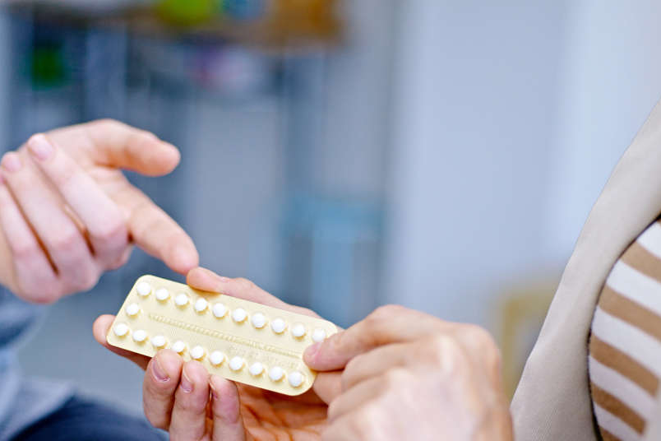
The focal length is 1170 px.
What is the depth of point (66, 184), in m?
0.56
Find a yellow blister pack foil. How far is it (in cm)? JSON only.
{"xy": [220, 333], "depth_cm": 53.6}
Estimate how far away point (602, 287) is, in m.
0.49
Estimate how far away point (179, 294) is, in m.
0.55
